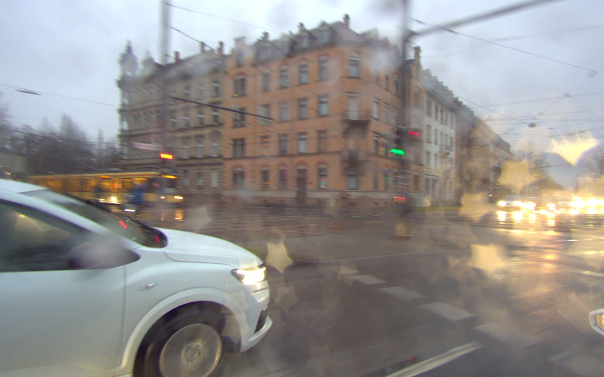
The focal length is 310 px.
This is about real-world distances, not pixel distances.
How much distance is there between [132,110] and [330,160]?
34.2 m

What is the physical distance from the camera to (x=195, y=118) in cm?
3965

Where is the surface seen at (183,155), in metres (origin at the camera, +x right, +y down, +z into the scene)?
(-16.01, -4.50, 41.03)

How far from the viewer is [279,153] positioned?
108ft

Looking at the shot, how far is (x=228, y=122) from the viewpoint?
36.4m

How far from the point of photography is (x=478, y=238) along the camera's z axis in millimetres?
9078

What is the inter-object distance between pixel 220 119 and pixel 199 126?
3704 millimetres

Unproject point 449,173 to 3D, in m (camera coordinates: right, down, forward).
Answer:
(24.23, -2.82, 51.75)

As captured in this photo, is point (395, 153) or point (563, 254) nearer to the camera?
point (563, 254)

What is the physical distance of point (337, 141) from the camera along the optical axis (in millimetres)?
29432

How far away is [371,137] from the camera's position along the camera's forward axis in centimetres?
3084

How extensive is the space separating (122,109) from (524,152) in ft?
220

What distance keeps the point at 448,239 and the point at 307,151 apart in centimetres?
2335

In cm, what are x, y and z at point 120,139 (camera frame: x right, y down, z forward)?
(-2788, -744, 4684)

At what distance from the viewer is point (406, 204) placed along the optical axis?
9.39 meters

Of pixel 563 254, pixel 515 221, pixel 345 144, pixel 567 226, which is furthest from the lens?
pixel 345 144

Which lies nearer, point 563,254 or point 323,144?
point 563,254

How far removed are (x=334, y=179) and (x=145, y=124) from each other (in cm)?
3109

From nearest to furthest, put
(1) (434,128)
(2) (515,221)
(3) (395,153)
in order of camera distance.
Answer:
1. (3) (395,153)
2. (2) (515,221)
3. (1) (434,128)

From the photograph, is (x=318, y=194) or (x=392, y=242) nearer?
(x=392, y=242)

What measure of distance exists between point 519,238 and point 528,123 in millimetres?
24117

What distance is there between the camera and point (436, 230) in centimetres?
1075

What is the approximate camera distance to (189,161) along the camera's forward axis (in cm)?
4007
